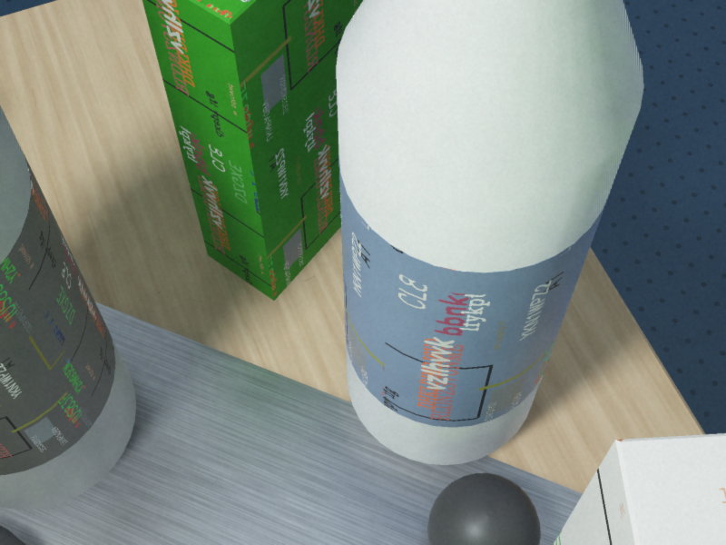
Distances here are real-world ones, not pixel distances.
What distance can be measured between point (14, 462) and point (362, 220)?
0.158 metres

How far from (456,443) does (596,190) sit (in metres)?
0.151

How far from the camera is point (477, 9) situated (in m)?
0.212

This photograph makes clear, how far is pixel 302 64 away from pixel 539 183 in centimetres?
13.1

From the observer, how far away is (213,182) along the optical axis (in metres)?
0.385

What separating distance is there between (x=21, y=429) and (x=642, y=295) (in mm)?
891

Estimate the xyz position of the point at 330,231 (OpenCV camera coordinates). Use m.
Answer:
(-0.014, -0.018, 0.448)

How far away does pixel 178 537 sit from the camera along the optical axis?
1.265ft

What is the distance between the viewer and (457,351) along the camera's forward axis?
0.311m

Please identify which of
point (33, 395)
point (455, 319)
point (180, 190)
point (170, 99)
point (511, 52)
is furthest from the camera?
point (180, 190)

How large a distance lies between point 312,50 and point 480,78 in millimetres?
133

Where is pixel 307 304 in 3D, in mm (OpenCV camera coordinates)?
(-24, 14, 437)

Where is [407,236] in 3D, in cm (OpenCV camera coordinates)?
(1.1, -0.9, 26.5)

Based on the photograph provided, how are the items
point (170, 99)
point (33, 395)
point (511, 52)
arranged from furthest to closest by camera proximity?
point (170, 99) → point (33, 395) → point (511, 52)

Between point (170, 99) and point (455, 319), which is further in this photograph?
point (170, 99)

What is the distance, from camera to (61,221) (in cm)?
45.8

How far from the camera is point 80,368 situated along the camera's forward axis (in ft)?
1.110

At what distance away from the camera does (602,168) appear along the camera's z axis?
0.246m

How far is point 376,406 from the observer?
1.237 feet

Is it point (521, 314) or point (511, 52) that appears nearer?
point (511, 52)

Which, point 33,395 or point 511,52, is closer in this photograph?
point 511,52

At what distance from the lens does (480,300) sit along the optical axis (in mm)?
282

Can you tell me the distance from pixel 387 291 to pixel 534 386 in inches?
3.79
